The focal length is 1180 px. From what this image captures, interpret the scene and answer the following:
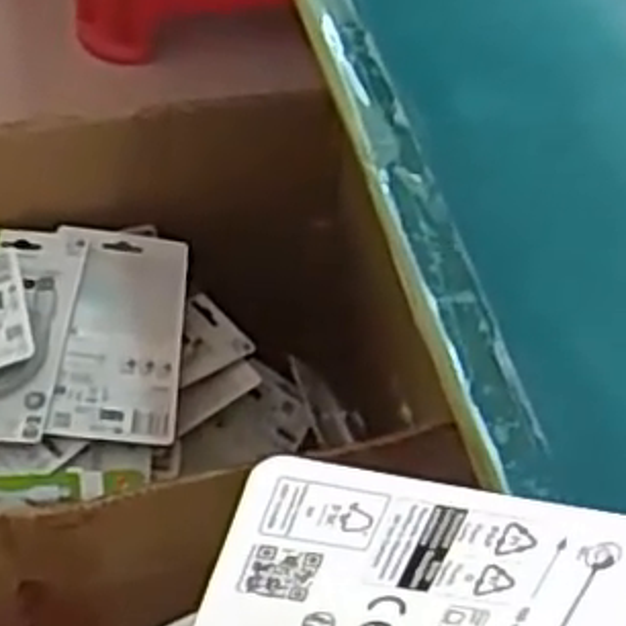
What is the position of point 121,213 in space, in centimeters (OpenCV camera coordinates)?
(-14.8, -7.7, 91.9)

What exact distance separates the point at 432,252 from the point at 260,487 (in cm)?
26.4

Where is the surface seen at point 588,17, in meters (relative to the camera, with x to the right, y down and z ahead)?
(0.126, -0.136, 0.541)

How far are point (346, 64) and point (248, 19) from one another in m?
1.082

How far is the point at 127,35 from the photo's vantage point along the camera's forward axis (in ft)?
5.198

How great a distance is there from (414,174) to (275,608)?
286mm

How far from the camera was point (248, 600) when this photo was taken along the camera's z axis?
0.200 m

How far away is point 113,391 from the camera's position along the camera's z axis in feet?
2.747

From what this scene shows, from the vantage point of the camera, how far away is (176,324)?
0.879 metres

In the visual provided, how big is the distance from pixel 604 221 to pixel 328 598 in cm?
30.8

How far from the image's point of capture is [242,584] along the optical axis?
198 mm

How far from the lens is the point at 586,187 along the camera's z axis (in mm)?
481

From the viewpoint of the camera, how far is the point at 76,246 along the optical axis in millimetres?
897

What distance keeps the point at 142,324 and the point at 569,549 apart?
68.8cm

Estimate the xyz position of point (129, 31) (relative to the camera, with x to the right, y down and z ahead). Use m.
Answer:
(-0.244, -0.375, 1.578)

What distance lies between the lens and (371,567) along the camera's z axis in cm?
20.0

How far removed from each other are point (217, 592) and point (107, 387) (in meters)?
0.652

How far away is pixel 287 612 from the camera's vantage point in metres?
0.203
